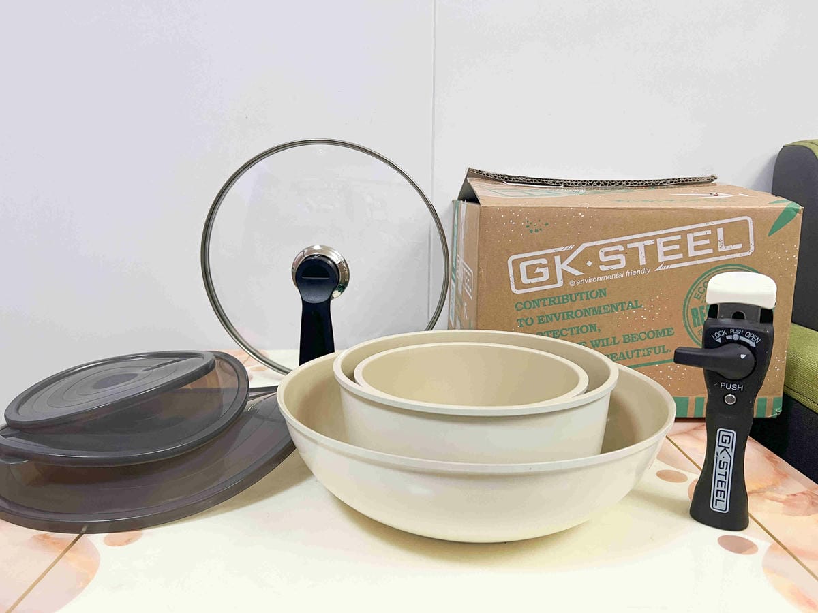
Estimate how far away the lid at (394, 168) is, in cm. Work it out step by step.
Edges: (200, 255), (449, 255)
Actual size ≈ 26.9 cm
Apparent size = 449 - 200 = 249 px
Focal length ≈ 610 px
Depth = focal length × actual size / apparent size = 610 × 26.9 / 249 = 65.9 cm
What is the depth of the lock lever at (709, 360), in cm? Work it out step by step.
Edges: (677, 348), (752, 370)
Actual size ≈ 5.0 cm
Apparent size = √((752 - 677)² + (370 - 348)²) = 78 px
Depth = focal length × actual size / apparent size = 610 × 5.0 / 78 = 39.1 cm
